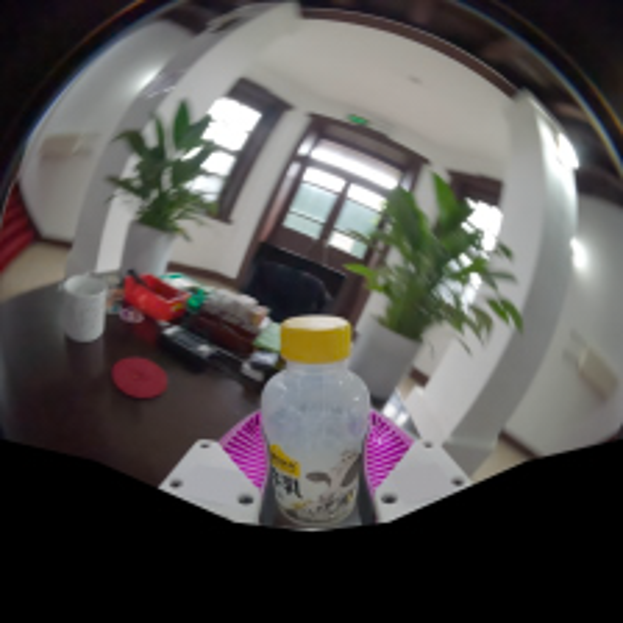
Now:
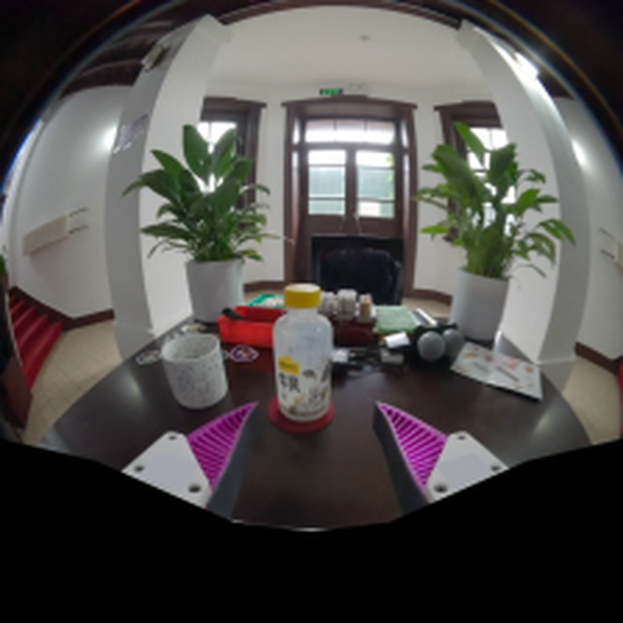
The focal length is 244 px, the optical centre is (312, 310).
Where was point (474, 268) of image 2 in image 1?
[388, 320]
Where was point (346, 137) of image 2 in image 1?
[350, 168]
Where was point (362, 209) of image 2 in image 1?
[335, 240]
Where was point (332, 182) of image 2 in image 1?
[318, 204]
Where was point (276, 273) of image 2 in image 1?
[230, 270]
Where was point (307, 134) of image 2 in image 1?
[315, 151]
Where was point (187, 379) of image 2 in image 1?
[71, 310]
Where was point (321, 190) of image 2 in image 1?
[304, 207]
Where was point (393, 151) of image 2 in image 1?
[389, 197]
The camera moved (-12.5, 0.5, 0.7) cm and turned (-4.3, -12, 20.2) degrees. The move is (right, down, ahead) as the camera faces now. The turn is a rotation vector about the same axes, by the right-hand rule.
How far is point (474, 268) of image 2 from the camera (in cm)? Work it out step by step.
Match in image 1: (388, 320)
Lens distortion: too large to triangulate
Estimated depth ≈ 50.6 cm
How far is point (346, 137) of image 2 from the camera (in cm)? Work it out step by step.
Match in image 1: (350, 168)
Lens distortion: too large to triangulate
Estimated depth ≈ 297.4 cm
